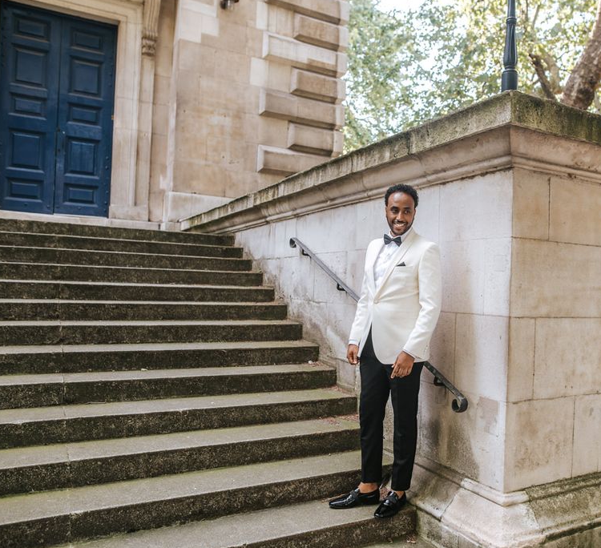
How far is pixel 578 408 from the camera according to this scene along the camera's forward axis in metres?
3.17

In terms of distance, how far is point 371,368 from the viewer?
3166 millimetres

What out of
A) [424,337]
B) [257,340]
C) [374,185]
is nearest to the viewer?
[424,337]

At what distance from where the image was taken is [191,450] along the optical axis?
10.9 ft

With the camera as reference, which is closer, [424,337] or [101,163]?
[424,337]

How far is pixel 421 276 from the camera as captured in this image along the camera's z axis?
293 cm

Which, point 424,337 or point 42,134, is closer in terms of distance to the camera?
point 424,337

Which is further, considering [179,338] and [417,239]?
[179,338]

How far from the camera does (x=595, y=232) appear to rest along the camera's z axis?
323 cm

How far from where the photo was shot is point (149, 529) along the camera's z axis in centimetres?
287

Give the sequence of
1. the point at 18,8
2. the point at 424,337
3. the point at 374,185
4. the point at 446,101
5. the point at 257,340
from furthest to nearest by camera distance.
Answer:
the point at 446,101
the point at 18,8
the point at 257,340
the point at 374,185
the point at 424,337

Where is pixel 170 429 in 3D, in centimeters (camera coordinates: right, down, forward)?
(-89, 106, 360)

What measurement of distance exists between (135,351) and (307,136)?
6.85 m

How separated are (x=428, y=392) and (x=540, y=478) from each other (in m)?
0.79

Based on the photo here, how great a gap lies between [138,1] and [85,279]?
20.0 ft

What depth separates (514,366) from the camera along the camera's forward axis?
2.89 metres

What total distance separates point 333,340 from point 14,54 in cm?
722

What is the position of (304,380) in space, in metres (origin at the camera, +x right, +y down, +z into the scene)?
(0.04, 0.91, 4.50)

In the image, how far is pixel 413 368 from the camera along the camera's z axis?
3.02 meters

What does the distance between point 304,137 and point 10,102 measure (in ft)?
16.2

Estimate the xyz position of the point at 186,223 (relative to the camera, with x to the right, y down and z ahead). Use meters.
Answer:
(-1.87, -0.83, 8.64)

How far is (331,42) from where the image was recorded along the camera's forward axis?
1016 centimetres

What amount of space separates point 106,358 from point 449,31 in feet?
48.3
